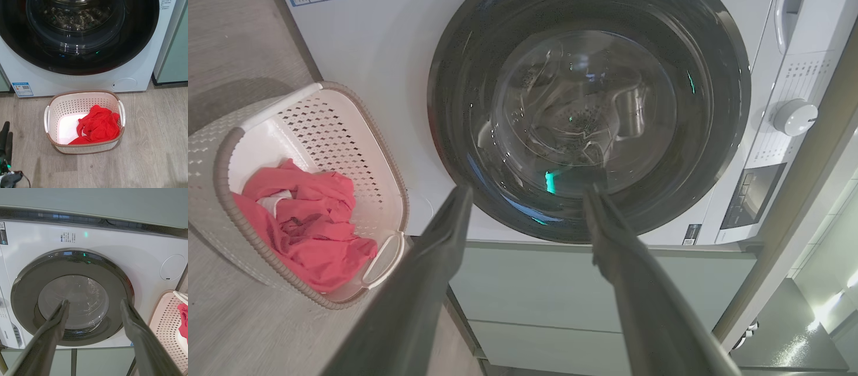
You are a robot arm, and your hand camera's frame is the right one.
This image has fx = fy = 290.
Prompt: Any idea how wide the control dial at (795, 116) is? Tell me briefly.
Response: 0.06 meters

Prompt: What is the distance between the camera and the control dial at (795, 116)? Tell me briefly.
Response: It's 0.42 meters away.

Prompt: depth from camera for the door at (466, 73)
Tell me briefly.
Response: 0.42 meters or so.

